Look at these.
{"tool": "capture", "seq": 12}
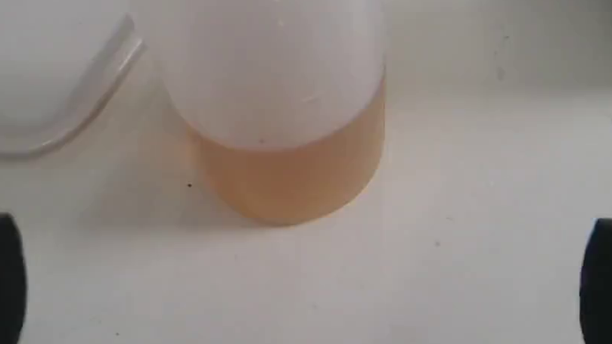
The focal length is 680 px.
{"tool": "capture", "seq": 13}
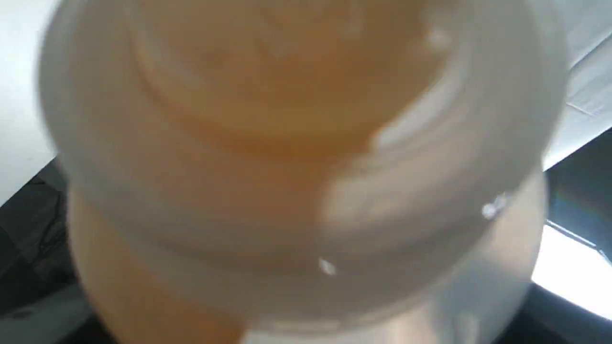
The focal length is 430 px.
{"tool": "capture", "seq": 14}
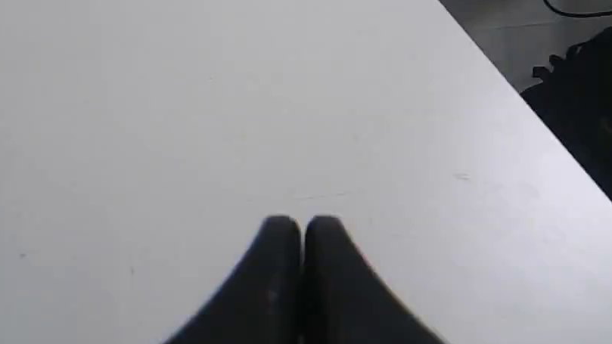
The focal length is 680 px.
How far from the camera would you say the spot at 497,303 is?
0.345 meters
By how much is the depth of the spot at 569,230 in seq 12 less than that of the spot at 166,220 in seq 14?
0.109 meters
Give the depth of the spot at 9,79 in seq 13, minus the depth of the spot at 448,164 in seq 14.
-0.094 meters
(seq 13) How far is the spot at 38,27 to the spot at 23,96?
0.062 meters
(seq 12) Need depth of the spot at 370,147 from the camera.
0.231 meters
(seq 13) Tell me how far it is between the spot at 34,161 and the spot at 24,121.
0.060 meters
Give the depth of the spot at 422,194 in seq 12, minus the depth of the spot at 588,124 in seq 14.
-1.198 meters
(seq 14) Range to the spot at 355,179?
0.400 meters
